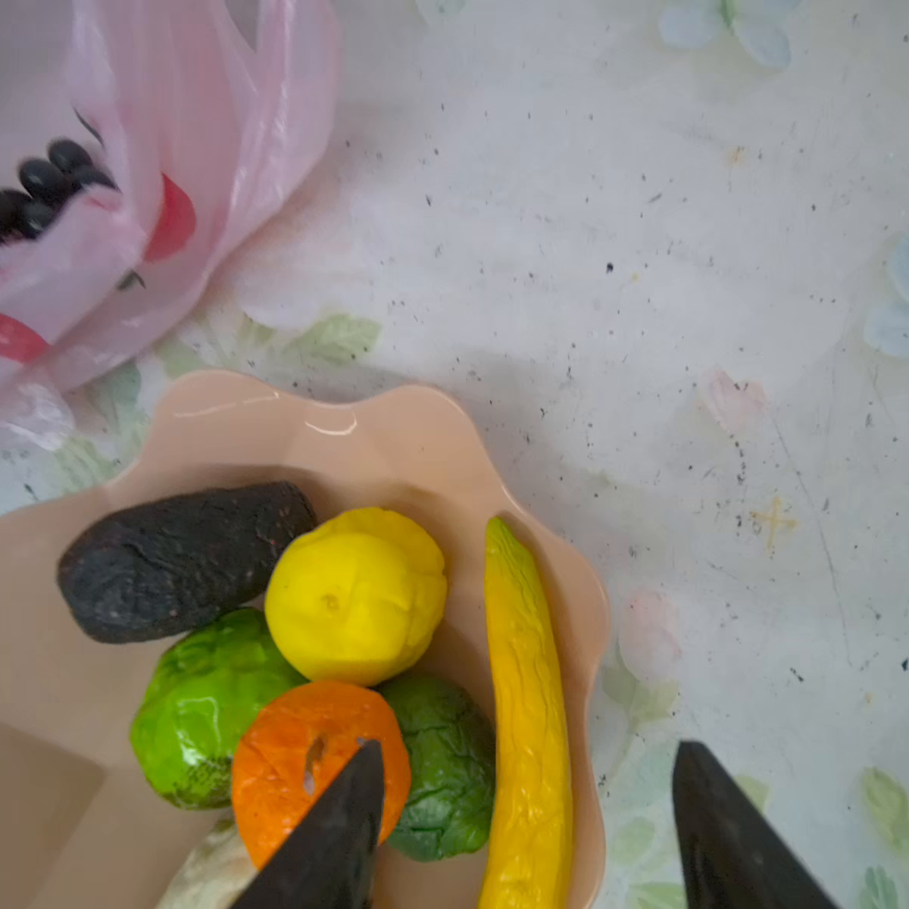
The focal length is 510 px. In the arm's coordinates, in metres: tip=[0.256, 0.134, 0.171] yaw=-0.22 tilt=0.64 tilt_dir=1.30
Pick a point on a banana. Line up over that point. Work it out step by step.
Banana: pixel (526, 631)
Where the gripper would land: (515, 678)
Error right in the image ≈ 0.004 m
Error up in the image ≈ 0.015 m
Image right, in the arm's axes = (cos(yaw), sin(yaw)) = (cos(-0.22), sin(-0.22)) = (0.976, -0.218)
Image up, in the arm's axes = (-sin(yaw), cos(yaw)) = (0.218, 0.976)
Move = error right * image right + error up * image up = 0.004 * (0.976, -0.218) + 0.015 * (0.218, 0.976) = (0.007, 0.014) m
New position = tip + move = (0.256, 0.134) + (0.007, 0.014) = (0.263, 0.148) m
Length of the move = sqrt(0.007^2 + 0.014^2) = 0.016 m
Lined up before moving (within 0.02 m)? 0.016 < 0.02, so yes
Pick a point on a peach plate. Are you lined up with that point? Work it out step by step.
Peach plate: pixel (54, 785)
Where the gripper would land: (515, 678)
Error right in the image ≈ -0.182 m
Error up in the image ≈ -0.042 m
Image right, in the arm's axes = (cos(yaw), sin(yaw)) = (cos(-0.22), sin(-0.22)) = (0.976, -0.218)
Image up, in the arm's axes = (-sin(yaw), cos(yaw)) = (0.218, 0.976)
Move = error right * image right + error up * image up = -0.182 * (0.976, -0.218) + (-0.042) * (0.218, 0.976) = (-0.187, -0.001) m
New position = tip + move = (0.256, 0.134) + (-0.187, -0.001) = (0.069, 0.133) m
Length of the move = sqrt((-0.187)^2 + (-0.001)^2) = 0.187 m
Lined up (within 0.02 m)? 0.187 >= 0.02, so no
